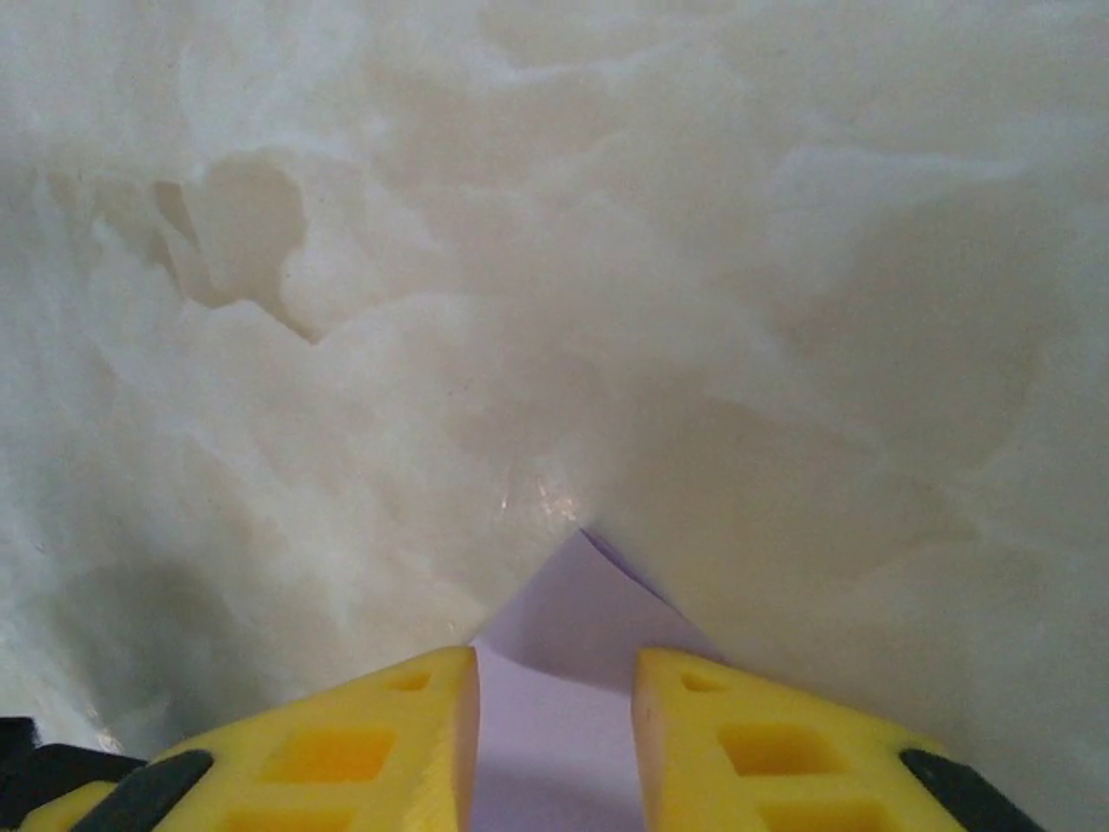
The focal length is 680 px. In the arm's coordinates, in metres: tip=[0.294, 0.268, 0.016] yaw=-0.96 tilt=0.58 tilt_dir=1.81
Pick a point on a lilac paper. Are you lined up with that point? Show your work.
Lilac paper: pixel (557, 650)
Spot straight below the gripper: (581, 658)
Gap right in the picture ≈ -0.004 m
Gap up in the picture ≈ 0.000 m
Picture right, in the arm's axes = (cos(yaw), sin(yaw)) = (cos(-0.96), sin(-0.96)) = (0.574, -0.819)
Picture up, in the arm's axes = (-sin(yaw), cos(yaw)) = (0.819, 0.574)
Move = gap right × picture right + gap up × picture up = -0.004 × (0.574, -0.819) + 0.000 × (0.819, 0.574) = (-0.002, 0.003) m
New position = tip + move = (0.294, 0.268) + (-0.002, 0.003) = (0.292, 0.271) m
Distance to move = √((-0.002)² + 0.003²) = 0.004 m
Lined up (within 0.02 m)? 0.004 < 0.02, so yes
